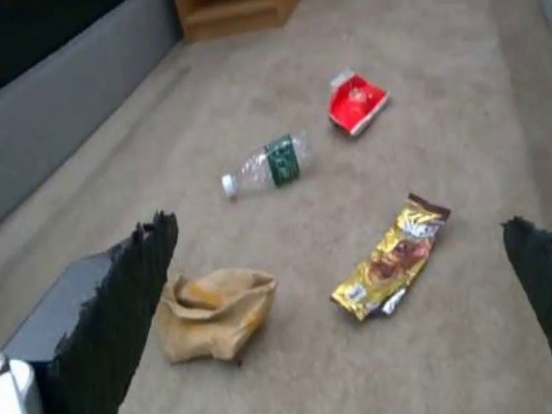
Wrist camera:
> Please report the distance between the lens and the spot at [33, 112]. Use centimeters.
109.2
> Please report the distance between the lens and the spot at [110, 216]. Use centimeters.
90.3
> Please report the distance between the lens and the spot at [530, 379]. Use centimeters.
42.0
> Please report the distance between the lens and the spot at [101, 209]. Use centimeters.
93.6
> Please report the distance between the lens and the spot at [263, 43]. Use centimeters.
141.3
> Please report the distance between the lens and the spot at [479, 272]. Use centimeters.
53.4
